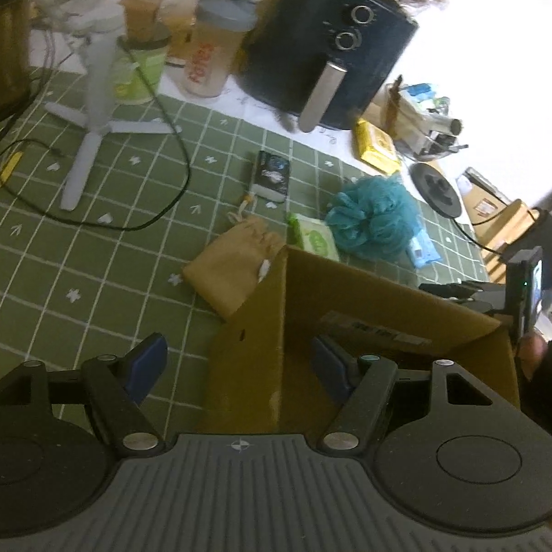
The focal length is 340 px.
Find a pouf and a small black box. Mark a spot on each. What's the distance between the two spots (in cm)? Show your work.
Pouf: at (372, 216), depth ≈ 42.1 cm
Small black box: at (271, 172), depth ≈ 45.8 cm
Difference in the image plane ≈ 14.5 cm
Depth difference = 45.8 - 42.1 = 3.7 cm
Total distance = sqrt(difference in the image plane^2 + depth difference^2) = sqrt(14.5^2 + 3.7^2) = 15.0 cm
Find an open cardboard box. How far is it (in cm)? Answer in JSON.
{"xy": [357, 318], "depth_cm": 26.5}
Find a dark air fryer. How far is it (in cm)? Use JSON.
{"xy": [328, 50], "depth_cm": 46.3}
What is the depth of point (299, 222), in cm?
44.1
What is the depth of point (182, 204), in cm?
41.7
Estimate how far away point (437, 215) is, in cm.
62.3
